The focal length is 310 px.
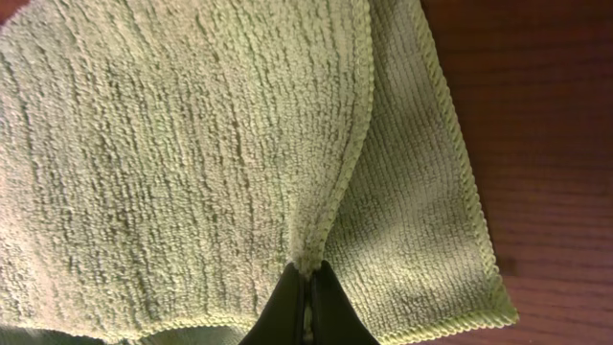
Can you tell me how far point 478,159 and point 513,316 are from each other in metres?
0.054

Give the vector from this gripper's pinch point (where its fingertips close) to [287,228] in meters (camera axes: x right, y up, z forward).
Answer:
(-0.005, 0.015, 0.013)

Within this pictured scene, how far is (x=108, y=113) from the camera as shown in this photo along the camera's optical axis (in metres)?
0.110

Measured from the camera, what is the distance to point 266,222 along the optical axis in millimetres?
111

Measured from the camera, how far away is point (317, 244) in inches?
3.71

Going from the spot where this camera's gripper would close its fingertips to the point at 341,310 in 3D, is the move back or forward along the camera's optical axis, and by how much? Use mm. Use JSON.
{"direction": "back", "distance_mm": 30}

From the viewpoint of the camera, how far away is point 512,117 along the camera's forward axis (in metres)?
0.093

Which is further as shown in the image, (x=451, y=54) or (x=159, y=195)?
(x=159, y=195)

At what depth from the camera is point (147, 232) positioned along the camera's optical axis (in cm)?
11.7

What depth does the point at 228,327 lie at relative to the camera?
12.3cm

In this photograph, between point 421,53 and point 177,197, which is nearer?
point 421,53

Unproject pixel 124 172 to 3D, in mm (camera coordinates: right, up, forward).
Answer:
(-66, -1, 115)

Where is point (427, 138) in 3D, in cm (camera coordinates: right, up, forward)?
(3.9, 1.0, 9.7)

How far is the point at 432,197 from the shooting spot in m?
0.099

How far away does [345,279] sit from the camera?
10.8 cm

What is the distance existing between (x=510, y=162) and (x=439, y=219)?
0.092 ft

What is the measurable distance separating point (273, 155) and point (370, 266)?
50mm

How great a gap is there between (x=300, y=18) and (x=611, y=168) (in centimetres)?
10.2

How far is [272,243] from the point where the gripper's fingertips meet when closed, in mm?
22

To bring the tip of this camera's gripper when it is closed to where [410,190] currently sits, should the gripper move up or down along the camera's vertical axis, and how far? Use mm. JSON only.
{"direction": "up", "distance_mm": 29}

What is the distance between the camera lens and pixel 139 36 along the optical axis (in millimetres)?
103

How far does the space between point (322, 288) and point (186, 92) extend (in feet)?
0.252

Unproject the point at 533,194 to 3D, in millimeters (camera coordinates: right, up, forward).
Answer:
(72, -7, 97)

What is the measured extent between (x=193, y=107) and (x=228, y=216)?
40 mm
